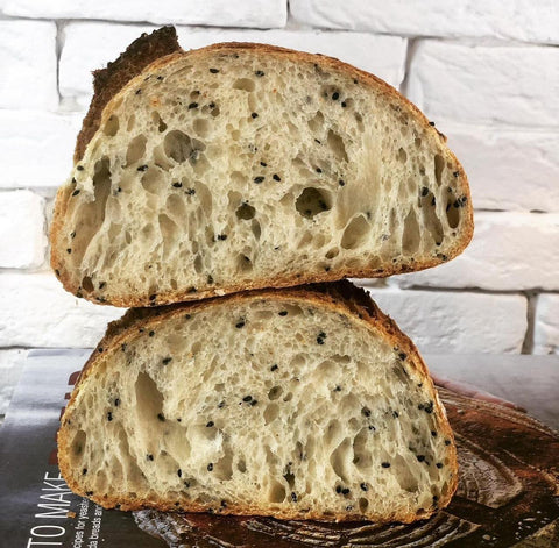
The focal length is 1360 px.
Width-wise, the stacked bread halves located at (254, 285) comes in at 14.4 cm.
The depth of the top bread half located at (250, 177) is 48.1 cm.
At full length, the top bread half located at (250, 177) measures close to 14.4 cm.
